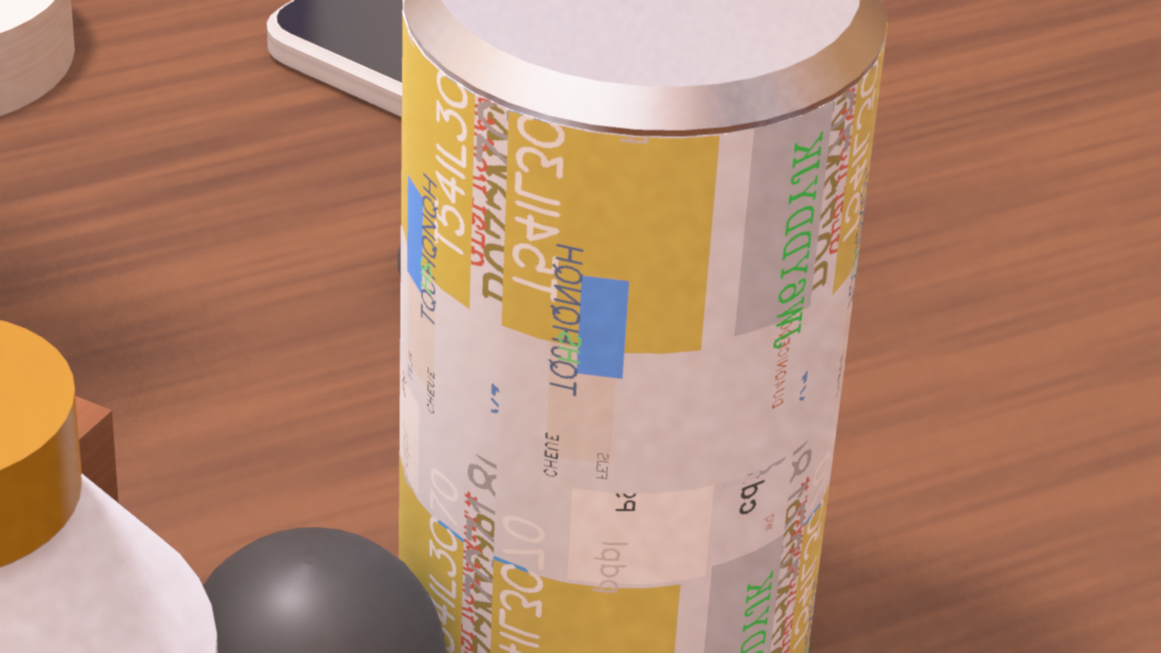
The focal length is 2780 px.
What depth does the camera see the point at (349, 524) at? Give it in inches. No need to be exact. 18 in
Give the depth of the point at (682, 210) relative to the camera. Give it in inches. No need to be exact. 14 in
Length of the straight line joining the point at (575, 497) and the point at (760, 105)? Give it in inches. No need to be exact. 3 in
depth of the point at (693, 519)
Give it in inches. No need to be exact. 15 in
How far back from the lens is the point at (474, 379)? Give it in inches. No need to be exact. 15 in
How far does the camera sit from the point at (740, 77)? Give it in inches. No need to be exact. 14 in
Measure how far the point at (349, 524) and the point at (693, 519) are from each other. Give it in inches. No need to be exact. 4 in
